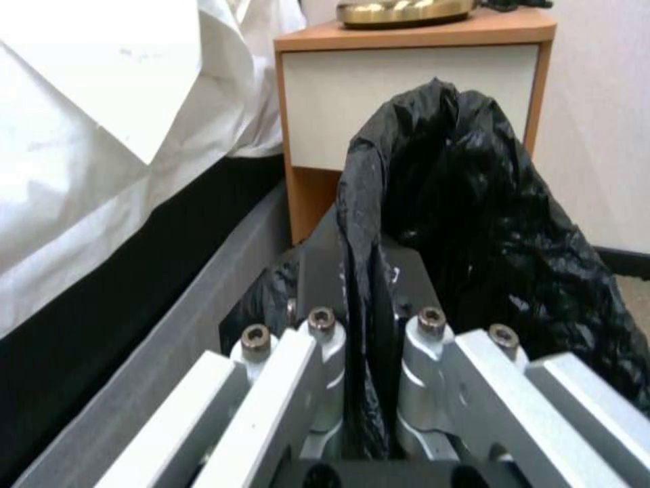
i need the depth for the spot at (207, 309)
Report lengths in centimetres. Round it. The camera is 52 cm from the spot at (207, 309).
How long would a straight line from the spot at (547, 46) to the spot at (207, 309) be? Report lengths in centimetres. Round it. I get 51 cm.
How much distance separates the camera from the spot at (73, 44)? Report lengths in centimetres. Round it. 27 cm, roughly.
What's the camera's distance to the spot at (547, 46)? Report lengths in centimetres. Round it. The camera is 35 cm from the spot at (547, 46).
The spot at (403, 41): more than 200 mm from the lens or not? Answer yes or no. Yes
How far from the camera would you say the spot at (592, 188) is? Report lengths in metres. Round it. Roughly 0.66 m.
